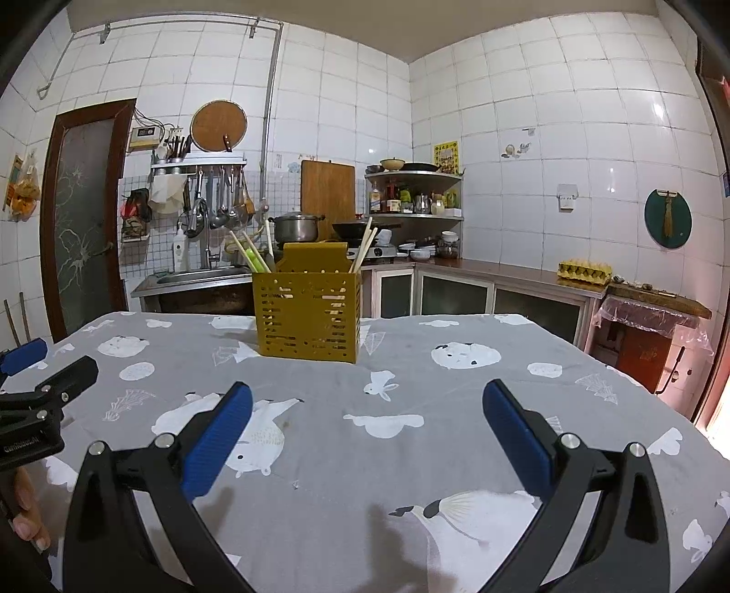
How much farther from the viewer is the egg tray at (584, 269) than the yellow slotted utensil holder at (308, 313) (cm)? 72.5 centimetres
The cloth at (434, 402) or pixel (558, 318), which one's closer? the cloth at (434, 402)
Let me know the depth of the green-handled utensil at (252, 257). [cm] 38.2 centimetres
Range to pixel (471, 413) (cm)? 27.2 centimetres
